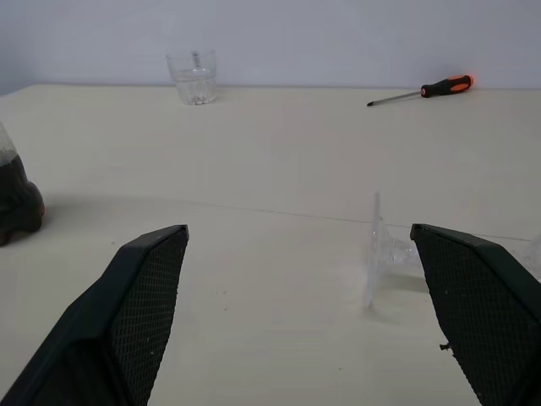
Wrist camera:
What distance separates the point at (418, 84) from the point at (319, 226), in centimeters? 39
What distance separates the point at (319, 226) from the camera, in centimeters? 28
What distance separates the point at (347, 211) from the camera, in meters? 0.29
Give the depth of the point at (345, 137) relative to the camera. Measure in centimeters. 42
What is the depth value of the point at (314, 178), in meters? 0.34
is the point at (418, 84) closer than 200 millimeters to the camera No.
